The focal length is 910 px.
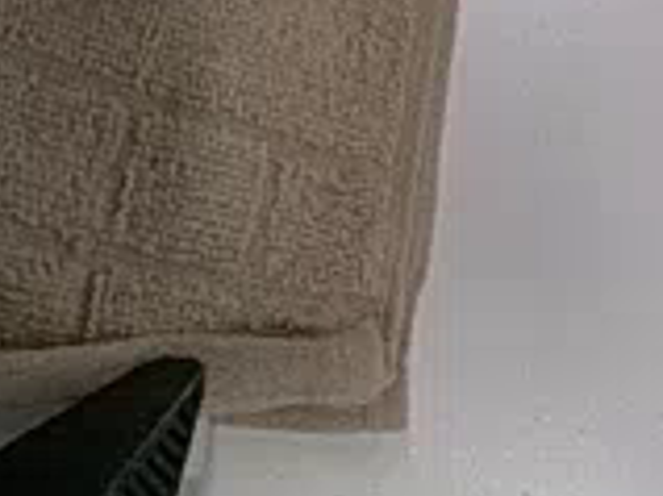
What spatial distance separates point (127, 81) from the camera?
0.197 meters

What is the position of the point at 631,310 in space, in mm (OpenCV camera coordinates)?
(81, 18, 238)

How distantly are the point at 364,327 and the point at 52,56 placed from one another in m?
0.083

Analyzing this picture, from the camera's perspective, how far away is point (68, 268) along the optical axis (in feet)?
0.618

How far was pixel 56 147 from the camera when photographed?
0.191m

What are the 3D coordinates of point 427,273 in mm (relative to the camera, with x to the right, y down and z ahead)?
(23, 6, 215)

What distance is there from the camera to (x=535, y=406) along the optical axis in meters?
0.221

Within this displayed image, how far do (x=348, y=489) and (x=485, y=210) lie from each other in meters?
0.073

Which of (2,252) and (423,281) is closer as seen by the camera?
(2,252)

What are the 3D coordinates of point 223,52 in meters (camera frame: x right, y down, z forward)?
(-0.022, -0.043, 0.204)

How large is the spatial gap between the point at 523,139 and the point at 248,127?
7.2 cm

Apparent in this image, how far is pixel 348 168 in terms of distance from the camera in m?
0.211

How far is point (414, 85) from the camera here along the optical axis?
8.63 inches

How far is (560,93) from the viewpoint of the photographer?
0.239m

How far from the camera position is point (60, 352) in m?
0.185

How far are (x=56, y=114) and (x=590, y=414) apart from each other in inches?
5.53

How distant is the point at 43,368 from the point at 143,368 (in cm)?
1.7

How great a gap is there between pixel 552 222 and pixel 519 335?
0.031 m

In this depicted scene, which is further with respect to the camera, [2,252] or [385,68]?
[385,68]

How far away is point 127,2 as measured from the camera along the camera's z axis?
199 millimetres
